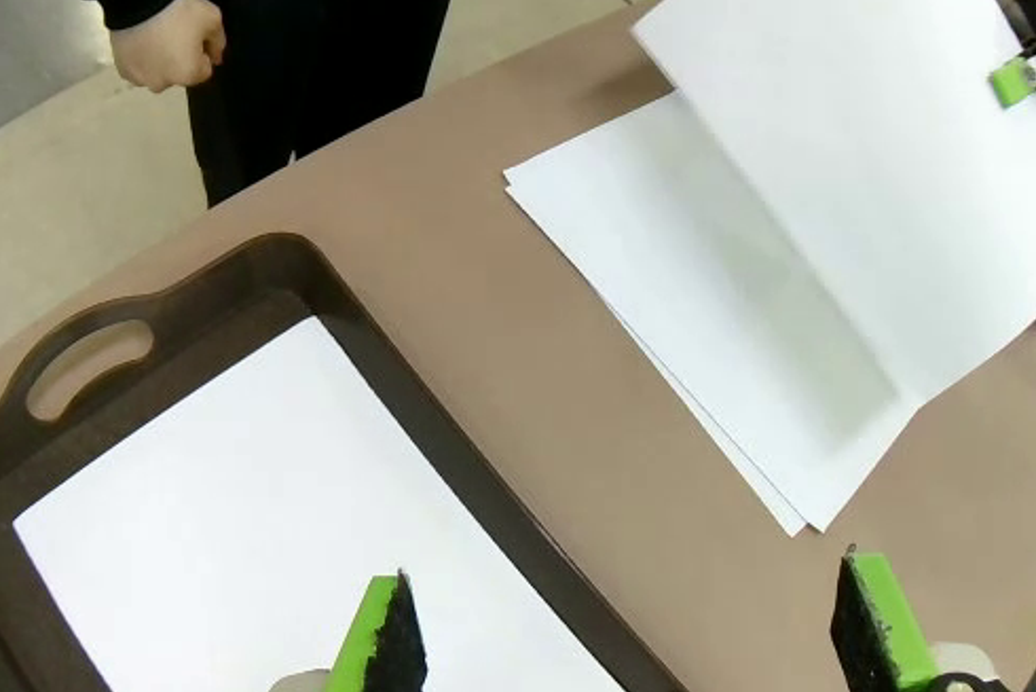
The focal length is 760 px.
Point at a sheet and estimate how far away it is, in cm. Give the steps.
Pixel: (641, 199)
Edge pixels: (584, 133), (874, 464)
Apparent size = √((874 - 584)² + (464 - 133)²) = 440 px
Physical size ≈ 30.2 cm
Distance from the camera = focal length · physical size / apparent size = 760 · 30.2 / 440 = 52.2 cm
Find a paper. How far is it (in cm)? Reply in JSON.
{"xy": [210, 557], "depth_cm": 34.3}
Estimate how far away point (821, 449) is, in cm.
47.4
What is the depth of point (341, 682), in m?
0.104
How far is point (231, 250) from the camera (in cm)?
38.6
